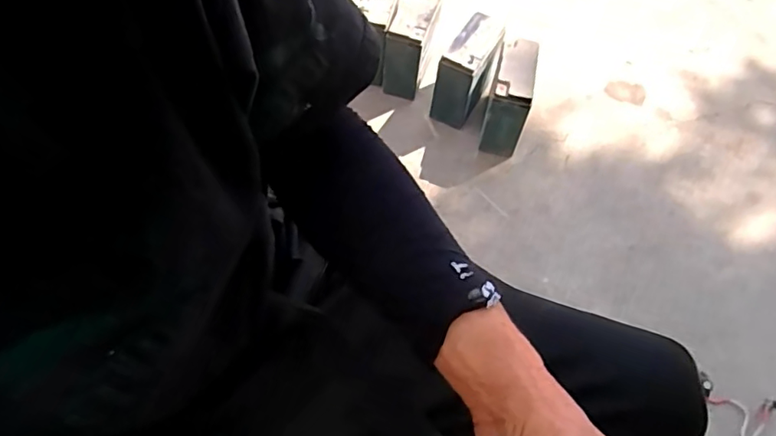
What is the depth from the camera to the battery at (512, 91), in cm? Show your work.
Opposite edges: (527, 39), (496, 156)
Real span across the line of sight ≈ 24.9 cm
Apparent span = √((527 − 496)² + (156 − 39)²) = 121 px
Focal length ≈ 550 px
Distance = focal length × real span / apparent span = 550 × 24.9 / 121 = 113.2 cm
